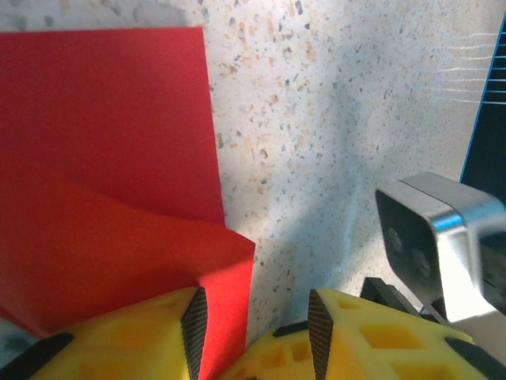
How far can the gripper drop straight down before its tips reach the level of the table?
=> Roughly 21 millimeters
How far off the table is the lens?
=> Roughly 71 millimeters
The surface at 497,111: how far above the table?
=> Roughly 17 millimeters
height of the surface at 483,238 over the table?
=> Roughly 67 millimeters
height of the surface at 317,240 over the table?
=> Roughly 0 millimeters
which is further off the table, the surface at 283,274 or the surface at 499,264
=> The surface at 499,264
